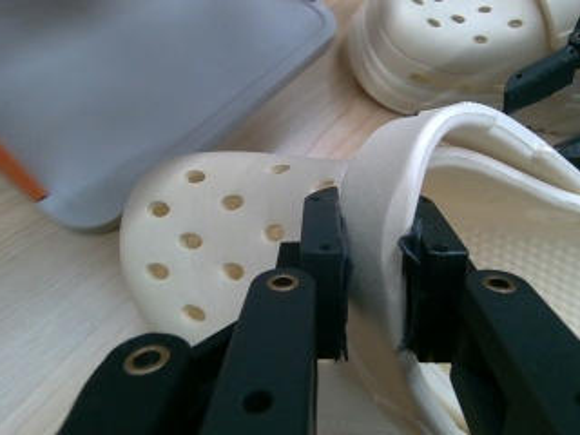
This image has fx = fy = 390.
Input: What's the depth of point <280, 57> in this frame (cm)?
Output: 27.9
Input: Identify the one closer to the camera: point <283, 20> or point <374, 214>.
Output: point <374, 214>
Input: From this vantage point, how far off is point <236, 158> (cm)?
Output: 18.3
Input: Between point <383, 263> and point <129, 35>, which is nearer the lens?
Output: point <383, 263>
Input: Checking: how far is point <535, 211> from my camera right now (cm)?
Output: 13.9
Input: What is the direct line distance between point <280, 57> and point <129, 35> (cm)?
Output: 9.6
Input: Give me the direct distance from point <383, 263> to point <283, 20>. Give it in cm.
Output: 25.8
